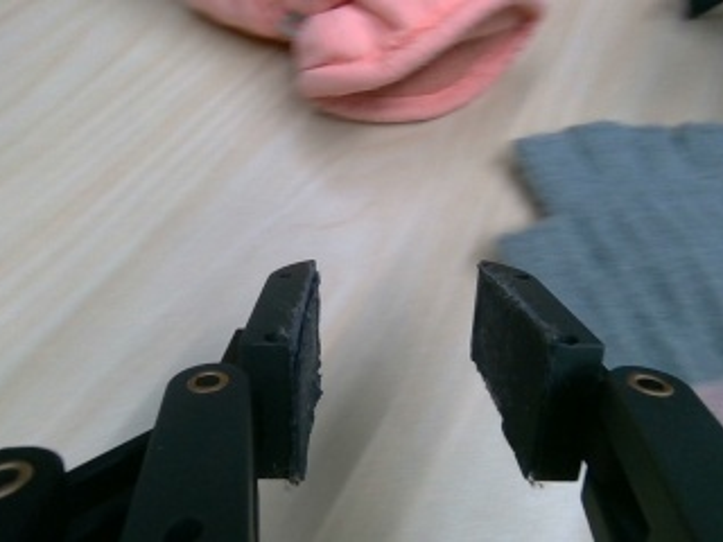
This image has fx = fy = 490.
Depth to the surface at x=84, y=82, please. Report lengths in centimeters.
Approximately 18.2 cm
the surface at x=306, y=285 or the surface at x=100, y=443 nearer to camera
The surface at x=306, y=285
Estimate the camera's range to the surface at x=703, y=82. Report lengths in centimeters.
Approximately 22.3 cm
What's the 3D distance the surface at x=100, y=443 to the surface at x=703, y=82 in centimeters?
Approximately 27.7 cm
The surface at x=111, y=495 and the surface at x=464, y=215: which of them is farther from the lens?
The surface at x=464, y=215
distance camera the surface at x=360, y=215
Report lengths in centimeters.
Approximately 16.9 cm
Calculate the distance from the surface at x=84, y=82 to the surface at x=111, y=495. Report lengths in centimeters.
Approximately 17.1 cm
